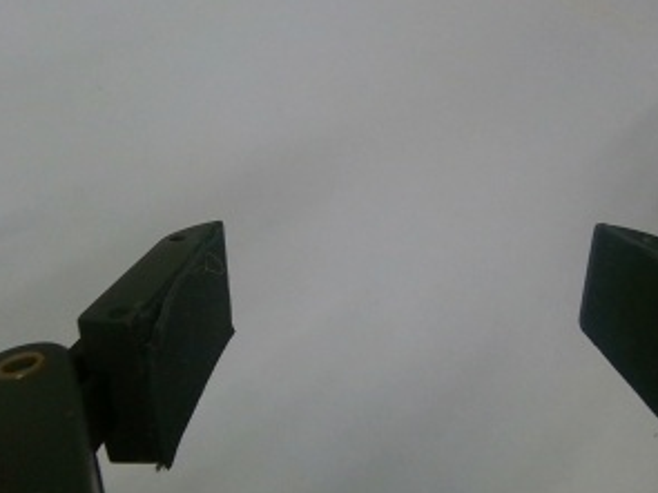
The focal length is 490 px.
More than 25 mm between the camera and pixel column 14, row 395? Yes
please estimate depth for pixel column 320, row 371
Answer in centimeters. Approx. 21 cm
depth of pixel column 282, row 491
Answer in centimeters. Approx. 19 cm
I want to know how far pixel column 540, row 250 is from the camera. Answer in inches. Approx. 10 in
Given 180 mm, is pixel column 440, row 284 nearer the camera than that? No
